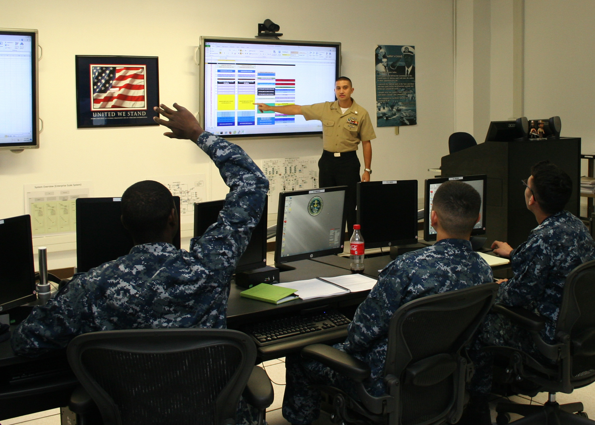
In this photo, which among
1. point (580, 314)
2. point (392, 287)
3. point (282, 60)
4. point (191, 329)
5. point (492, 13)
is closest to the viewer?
point (191, 329)

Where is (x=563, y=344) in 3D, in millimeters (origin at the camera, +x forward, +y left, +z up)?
(2146, -1035, -516)

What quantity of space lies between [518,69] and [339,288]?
4623 millimetres

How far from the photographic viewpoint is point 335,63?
17.7 feet

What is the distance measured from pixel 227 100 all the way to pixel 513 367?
3.49 metres

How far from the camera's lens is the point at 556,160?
4008 mm

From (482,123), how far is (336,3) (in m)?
2.18

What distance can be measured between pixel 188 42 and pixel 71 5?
3.14ft

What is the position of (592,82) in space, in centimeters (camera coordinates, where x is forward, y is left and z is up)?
(539, -288, 128)

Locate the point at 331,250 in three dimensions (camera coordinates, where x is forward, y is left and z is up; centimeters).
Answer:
(284, -17, -19)

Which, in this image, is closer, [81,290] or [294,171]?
[81,290]

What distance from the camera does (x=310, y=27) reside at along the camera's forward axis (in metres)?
5.37

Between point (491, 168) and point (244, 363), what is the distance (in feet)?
10.1

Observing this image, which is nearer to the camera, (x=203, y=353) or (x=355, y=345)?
(x=203, y=353)

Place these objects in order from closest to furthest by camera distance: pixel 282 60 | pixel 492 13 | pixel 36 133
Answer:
pixel 36 133 → pixel 282 60 → pixel 492 13

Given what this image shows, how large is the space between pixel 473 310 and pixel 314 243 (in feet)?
3.63

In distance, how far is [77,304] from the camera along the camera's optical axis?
59.1 inches

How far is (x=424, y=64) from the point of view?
613cm

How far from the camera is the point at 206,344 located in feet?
4.49

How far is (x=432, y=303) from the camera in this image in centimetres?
166

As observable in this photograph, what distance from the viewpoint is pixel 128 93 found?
4.54 m

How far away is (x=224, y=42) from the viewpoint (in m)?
4.83

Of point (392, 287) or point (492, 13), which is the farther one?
point (492, 13)
